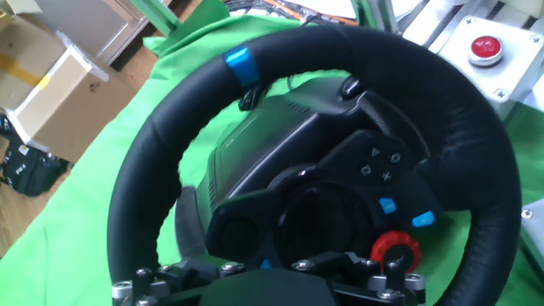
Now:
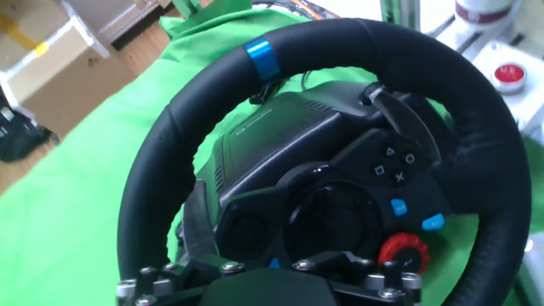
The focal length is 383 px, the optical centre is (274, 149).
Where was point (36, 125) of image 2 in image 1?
[51, 156]
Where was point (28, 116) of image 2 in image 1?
[42, 149]
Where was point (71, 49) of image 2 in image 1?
[72, 78]
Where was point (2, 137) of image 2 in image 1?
[21, 172]
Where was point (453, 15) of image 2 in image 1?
out of view
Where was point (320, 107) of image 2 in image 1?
[299, 109]
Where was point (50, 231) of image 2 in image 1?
[70, 262]
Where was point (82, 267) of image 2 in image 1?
[104, 292]
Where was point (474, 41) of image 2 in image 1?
[456, 13]
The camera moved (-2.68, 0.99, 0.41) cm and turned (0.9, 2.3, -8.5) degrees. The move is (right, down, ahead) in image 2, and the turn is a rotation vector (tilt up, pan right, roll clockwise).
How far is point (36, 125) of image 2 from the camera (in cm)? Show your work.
Same point in image 1: (51, 156)
Lens distortion: small
Corrected for the turn = (51, 156) rotated by (-0.9, -2.3, 8.5) degrees = (31, 127)
Parallax in x = 31 − 36 = -5 px, too small to triangulate
Depth by eye ≈ 181.1 cm
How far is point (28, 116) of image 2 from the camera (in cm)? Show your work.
Same point in image 1: (42, 149)
Lens distortion: small
Corrected for the turn = (42, 149) rotated by (-0.9, -2.3, 8.5) degrees = (23, 119)
Parallax in x = 23 − 28 = -5 px, too small to triangulate
Depth by eye ≈ 150.9 cm
